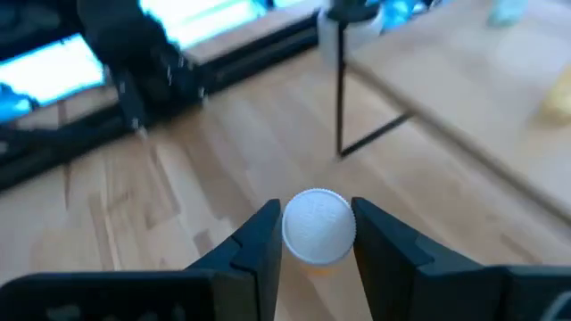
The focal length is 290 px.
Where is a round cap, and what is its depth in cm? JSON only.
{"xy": [318, 224], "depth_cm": 9.9}
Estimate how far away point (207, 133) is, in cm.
42.5
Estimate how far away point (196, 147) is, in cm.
41.0
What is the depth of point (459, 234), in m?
0.288
